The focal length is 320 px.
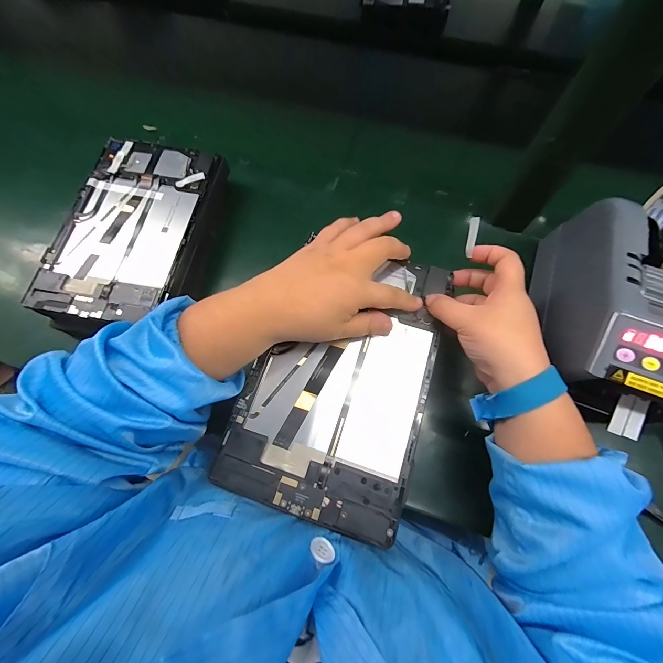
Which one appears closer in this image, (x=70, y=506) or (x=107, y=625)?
(x=107, y=625)

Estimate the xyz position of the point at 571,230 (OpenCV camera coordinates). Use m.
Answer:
(0.253, -0.107, 0.329)

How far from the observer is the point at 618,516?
0.20m

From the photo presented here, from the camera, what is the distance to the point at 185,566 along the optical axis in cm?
17.5

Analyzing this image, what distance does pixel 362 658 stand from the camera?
166 millimetres

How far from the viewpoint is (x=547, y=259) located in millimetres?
352

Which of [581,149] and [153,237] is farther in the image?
[153,237]

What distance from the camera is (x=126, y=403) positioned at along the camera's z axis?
21.8 cm

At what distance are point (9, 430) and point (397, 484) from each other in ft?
0.87

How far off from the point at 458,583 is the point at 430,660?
0.10m

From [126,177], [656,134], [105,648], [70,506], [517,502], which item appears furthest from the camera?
[656,134]

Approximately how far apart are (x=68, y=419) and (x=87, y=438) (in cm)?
1.8

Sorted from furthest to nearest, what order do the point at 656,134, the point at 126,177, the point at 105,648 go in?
the point at 656,134
the point at 126,177
the point at 105,648

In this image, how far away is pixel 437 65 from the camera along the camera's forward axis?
2.060ft

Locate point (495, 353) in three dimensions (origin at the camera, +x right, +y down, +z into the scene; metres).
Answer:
(0.121, 0.015, 0.232)

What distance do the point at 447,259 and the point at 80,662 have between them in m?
0.43

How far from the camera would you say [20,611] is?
0.462 ft

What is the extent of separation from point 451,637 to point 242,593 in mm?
128

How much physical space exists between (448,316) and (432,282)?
48mm

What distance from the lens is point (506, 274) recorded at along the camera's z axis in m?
0.26

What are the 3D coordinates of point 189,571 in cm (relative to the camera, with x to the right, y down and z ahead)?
(-7.8, 13.1, 17.5)

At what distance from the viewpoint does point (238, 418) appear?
26.3cm
